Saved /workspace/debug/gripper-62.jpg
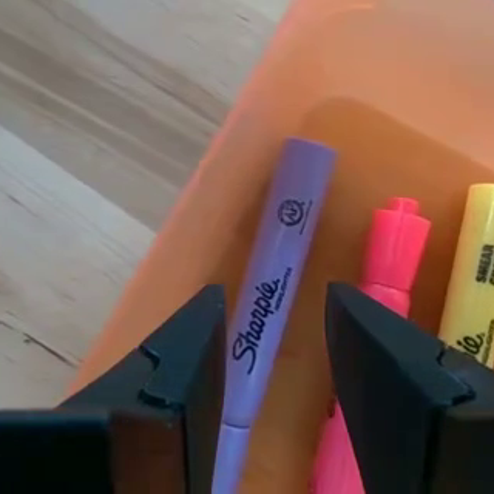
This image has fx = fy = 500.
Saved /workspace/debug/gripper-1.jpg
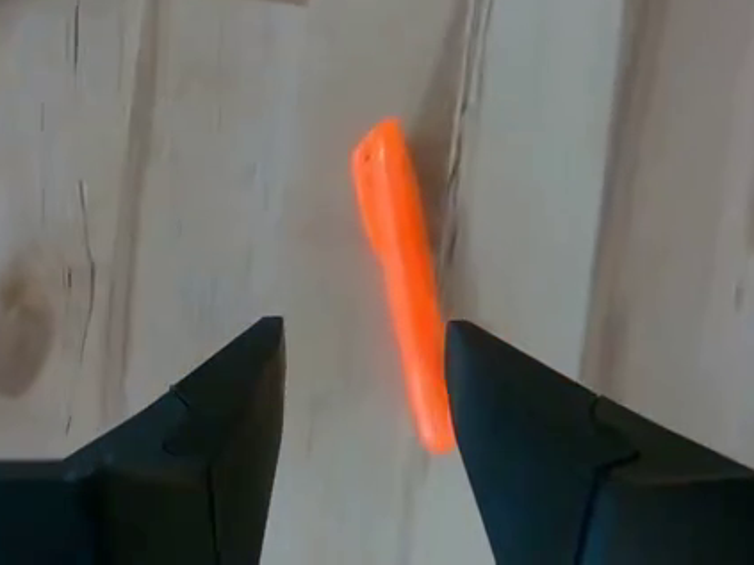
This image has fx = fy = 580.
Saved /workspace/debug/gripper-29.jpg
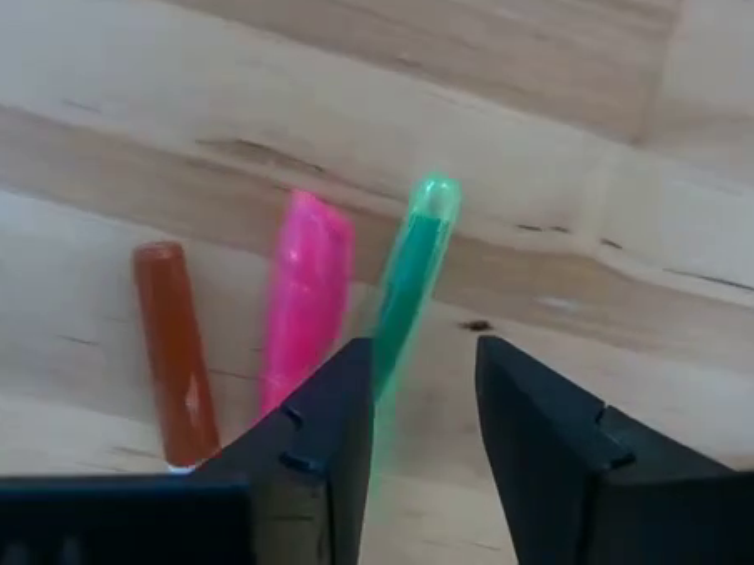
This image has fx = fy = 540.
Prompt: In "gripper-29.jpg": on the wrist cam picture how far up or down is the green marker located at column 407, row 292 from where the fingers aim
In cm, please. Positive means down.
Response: -0.9

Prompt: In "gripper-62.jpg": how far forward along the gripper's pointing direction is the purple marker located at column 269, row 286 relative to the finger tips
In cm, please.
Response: 4.2

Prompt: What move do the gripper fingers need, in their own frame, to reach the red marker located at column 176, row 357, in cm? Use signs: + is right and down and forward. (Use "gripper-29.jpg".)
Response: (-5.3, 0.2, 0.2)

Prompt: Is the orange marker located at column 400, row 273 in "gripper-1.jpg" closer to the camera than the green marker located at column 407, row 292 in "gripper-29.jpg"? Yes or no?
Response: no

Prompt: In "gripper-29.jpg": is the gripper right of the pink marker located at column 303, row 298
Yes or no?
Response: yes

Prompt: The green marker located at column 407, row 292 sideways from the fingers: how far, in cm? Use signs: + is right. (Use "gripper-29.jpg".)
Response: -0.5

